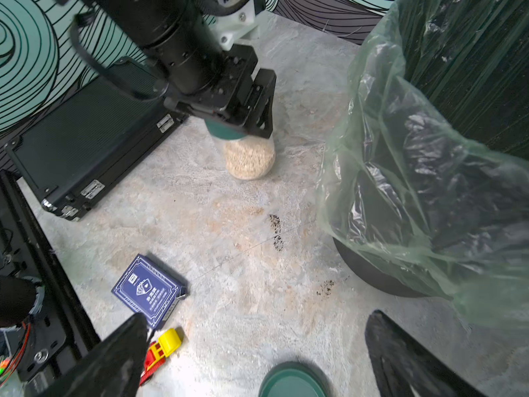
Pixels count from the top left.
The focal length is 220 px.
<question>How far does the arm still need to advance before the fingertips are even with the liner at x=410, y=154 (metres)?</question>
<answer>0.047 m</answer>
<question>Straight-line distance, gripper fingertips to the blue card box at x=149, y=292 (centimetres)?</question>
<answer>27.0 cm</answer>
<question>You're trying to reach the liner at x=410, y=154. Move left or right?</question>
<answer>right</answer>
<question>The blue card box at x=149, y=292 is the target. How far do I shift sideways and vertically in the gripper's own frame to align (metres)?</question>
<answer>0.146 m left, then 0.163 m down</answer>
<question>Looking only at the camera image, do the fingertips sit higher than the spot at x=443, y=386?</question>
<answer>yes</answer>
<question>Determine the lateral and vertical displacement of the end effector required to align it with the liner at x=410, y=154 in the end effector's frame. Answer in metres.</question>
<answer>0.079 m right, then 0.055 m up</answer>
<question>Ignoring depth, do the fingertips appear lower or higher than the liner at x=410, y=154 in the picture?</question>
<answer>lower</answer>
